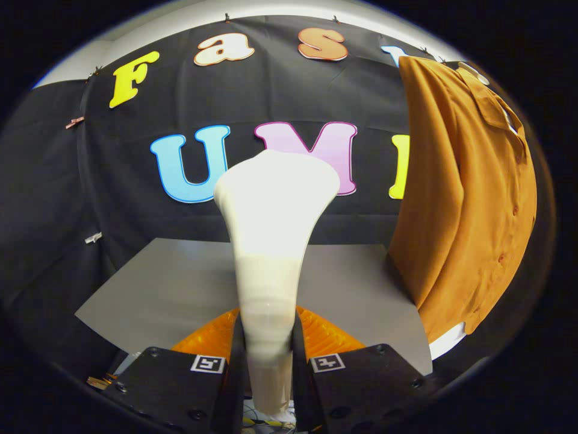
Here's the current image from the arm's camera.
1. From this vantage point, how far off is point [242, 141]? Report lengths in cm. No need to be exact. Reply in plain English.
Looks like 67 cm.
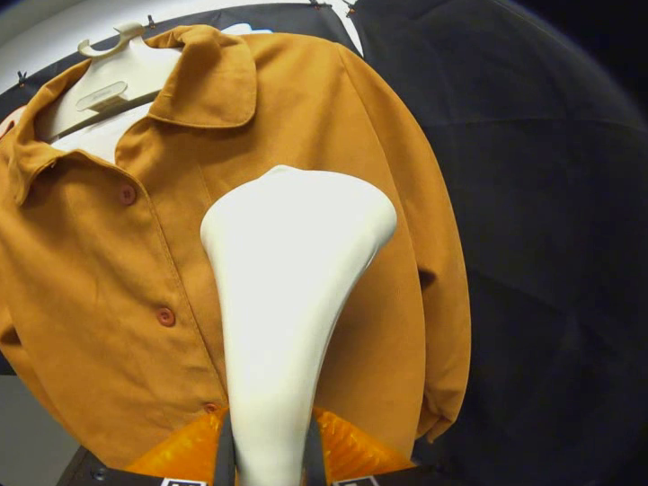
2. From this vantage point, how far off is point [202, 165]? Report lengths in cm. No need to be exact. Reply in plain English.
Looks like 18 cm.
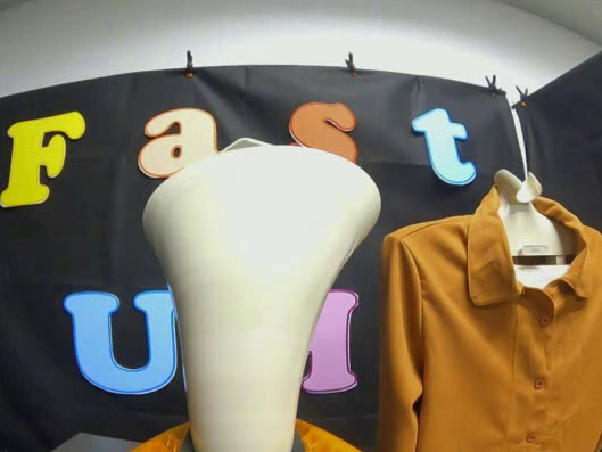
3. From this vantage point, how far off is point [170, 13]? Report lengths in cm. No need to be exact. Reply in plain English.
Looks like 117 cm.
